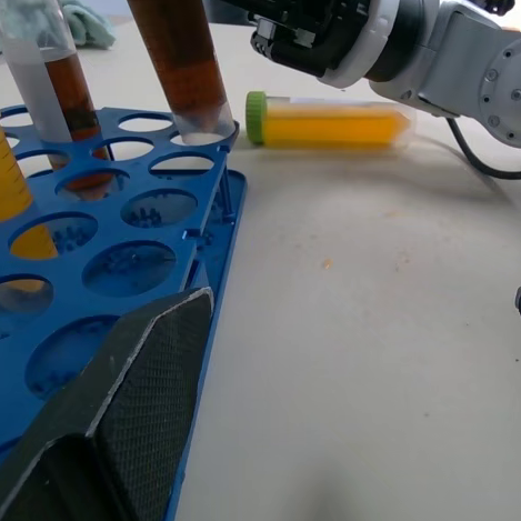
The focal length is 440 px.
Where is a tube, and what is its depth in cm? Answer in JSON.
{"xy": [172, 13], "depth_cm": 17.9}
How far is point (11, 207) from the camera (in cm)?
15.9
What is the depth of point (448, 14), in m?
0.217
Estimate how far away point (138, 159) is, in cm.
19.8
